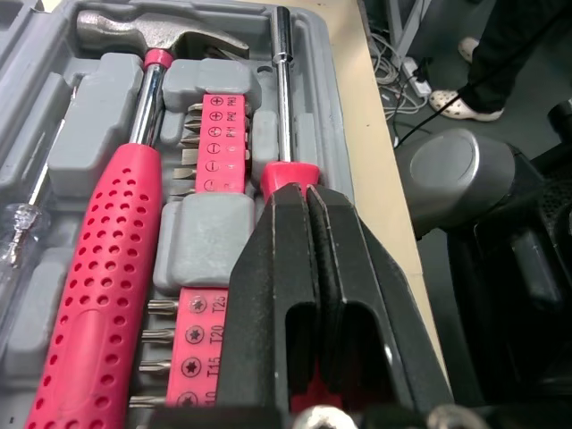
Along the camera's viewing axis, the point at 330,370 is 2.6 in out.
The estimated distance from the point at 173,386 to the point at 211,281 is 1.1 in.
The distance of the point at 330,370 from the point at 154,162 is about 3.5 in.
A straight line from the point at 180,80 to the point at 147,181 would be 1.9 in long.
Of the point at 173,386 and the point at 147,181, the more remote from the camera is the point at 147,181.
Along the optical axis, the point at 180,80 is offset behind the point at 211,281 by 1.7 in.
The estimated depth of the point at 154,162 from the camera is 4.7 in.
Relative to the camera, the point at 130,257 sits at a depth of 3.9 in.
